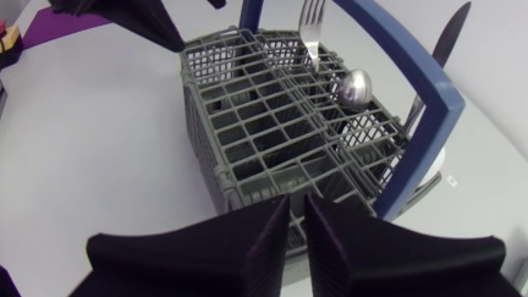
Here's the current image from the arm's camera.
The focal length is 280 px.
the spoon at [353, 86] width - 3.1 centimetres
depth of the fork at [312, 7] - 21.7 centimetres
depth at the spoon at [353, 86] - 21.1 centimetres
